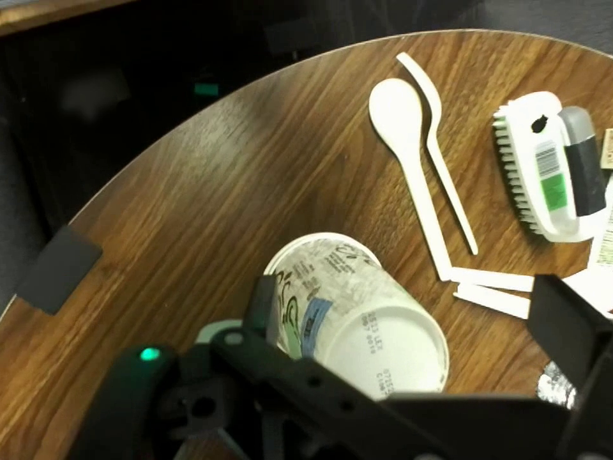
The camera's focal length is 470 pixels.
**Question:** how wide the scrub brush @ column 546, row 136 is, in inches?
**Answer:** It measures about 2.5 inches.

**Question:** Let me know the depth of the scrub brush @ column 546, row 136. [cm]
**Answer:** The scrub brush @ column 546, row 136 sits about 30.4 centimetres away.

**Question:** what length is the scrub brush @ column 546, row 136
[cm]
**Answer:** Approximately 10.4 centimetres.

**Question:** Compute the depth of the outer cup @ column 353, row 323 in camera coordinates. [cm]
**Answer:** I'd estimate 19.3 centimetres.

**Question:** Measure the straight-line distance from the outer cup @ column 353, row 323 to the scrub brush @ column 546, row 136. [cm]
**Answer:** Roughly 20.1 centimetres.

